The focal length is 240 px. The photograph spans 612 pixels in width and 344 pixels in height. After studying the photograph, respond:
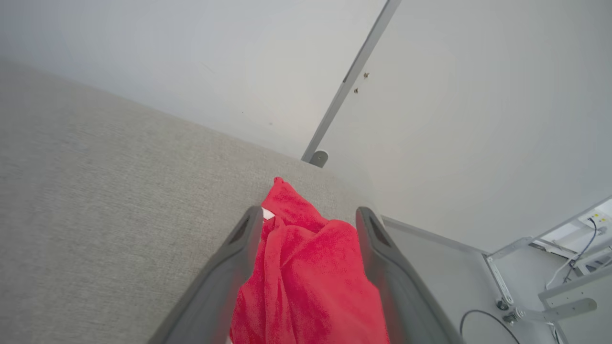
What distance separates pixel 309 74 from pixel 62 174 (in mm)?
402

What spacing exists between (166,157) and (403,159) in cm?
57.9

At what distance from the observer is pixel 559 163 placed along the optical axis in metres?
0.651

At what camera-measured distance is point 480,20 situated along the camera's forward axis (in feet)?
1.384

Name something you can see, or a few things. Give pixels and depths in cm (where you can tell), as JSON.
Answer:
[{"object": "grey metal strip", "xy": [356, 67], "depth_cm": 47.7}, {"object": "loose dark cable", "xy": [483, 312]}]

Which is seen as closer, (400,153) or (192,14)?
(192,14)

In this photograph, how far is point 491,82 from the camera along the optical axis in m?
0.505

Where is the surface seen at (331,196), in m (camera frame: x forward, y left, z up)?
(0.371, -0.041, -0.039)

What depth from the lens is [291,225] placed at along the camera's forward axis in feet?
0.746

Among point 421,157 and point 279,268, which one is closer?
point 279,268

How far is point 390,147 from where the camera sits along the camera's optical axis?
0.630 m

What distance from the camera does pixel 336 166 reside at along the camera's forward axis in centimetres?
68.7

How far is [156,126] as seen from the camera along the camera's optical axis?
312mm

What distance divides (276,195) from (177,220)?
0.101 metres

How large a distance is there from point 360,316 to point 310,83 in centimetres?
42.1

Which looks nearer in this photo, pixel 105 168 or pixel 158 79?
pixel 105 168

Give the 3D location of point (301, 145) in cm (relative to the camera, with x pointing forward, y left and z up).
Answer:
(58.7, 0.8, 6.6)

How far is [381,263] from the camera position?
3.25 inches
